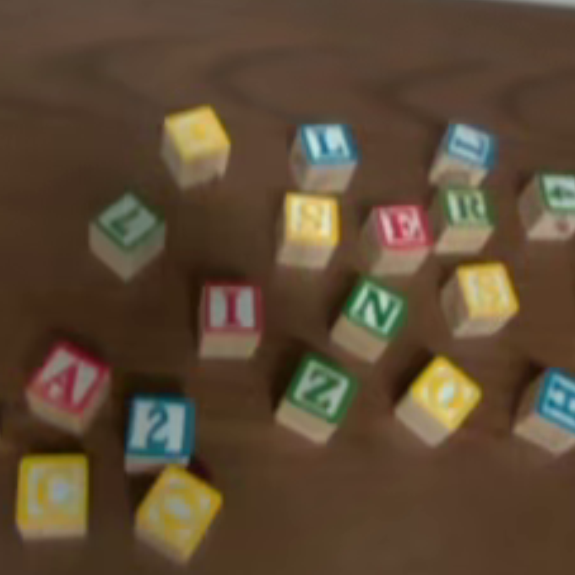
Is the yellow block located at 51,474's pixel x-coordinate less than half the image width? Answer: yes
With a gradient filter shading the upper part of the frame, which of the green-faced cube located at 125,231 or the yellow block located at 51,474 receives heavier shading? Answer: the green-faced cube
